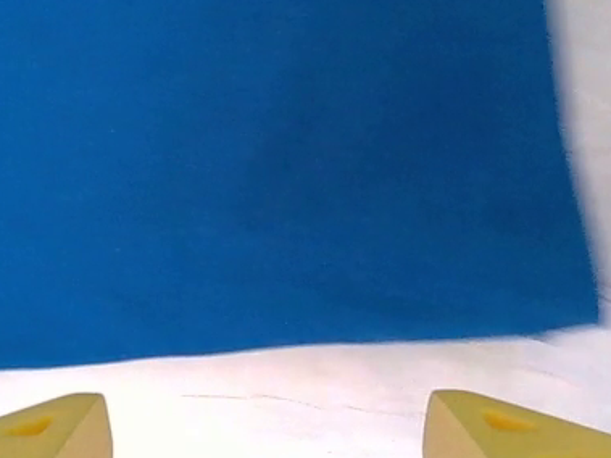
is the point at <569, 410> closer than 11 centimetres to the camera
Reply YES or NO. Answer: NO
is the point at <129, 116> closer than 9.3 centimetres to the camera
Reply YES or NO. Answer: NO
is the point at <20, 89> closer than 30 centimetres to the camera
Reply YES or NO. Answer: YES
is the point at <536, 305> closer than 37 centimetres to the camera
Reply YES or NO. Answer: YES
is the point at <452, 263> closer than 20 centimetres to the camera
Reply YES or NO. Answer: YES
